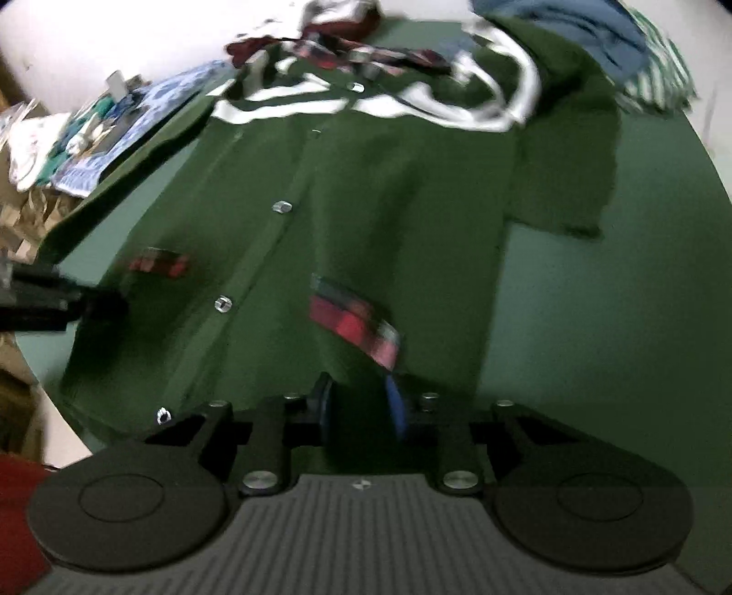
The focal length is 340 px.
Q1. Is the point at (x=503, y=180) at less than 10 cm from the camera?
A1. No.

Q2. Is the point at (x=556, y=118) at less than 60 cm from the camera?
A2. Yes.

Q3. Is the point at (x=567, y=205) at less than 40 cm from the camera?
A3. Yes.

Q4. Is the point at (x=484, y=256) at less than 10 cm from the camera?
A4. No.

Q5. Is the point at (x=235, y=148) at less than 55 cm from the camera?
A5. Yes.

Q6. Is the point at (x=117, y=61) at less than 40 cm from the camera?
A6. No.

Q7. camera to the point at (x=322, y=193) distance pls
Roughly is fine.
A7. Depth: 24 cm.

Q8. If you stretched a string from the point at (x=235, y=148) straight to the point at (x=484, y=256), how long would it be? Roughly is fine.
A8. About 28 cm.

